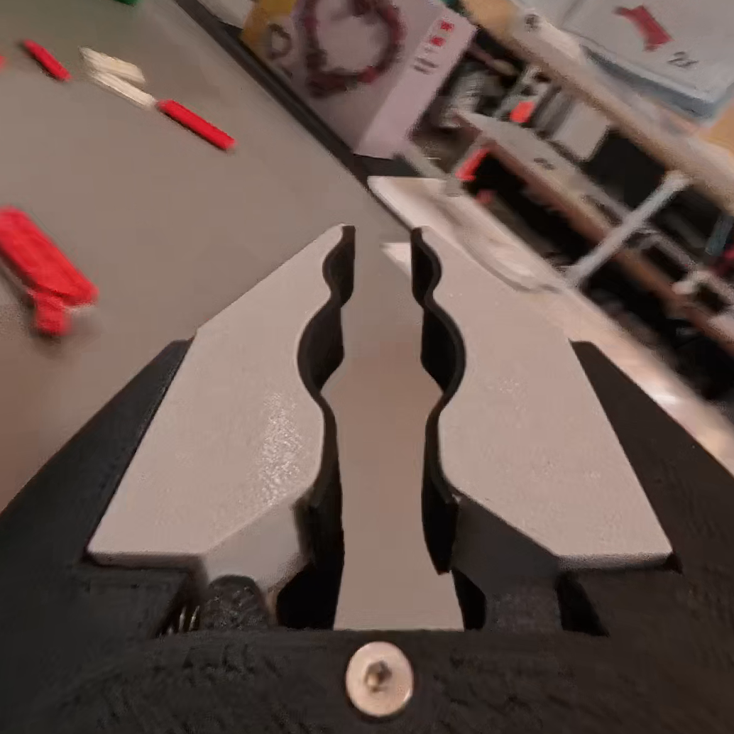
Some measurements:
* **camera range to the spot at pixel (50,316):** 0.19 m
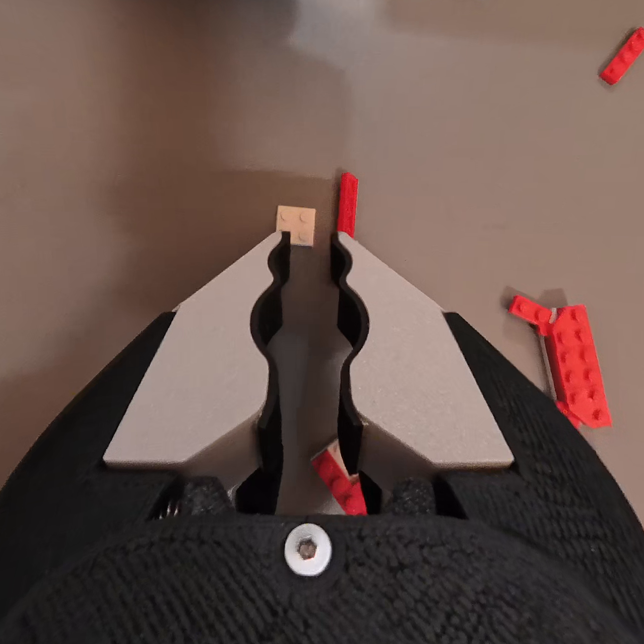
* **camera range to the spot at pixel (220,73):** 0.17 m
